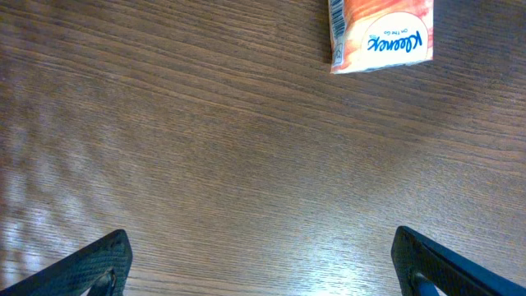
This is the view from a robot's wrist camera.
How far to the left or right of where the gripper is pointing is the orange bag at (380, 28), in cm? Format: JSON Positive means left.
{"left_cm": -6.3}

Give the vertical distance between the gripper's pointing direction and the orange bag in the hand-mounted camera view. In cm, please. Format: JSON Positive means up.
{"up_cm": 6.8}

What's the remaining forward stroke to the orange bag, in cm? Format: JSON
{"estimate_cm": 8.3}

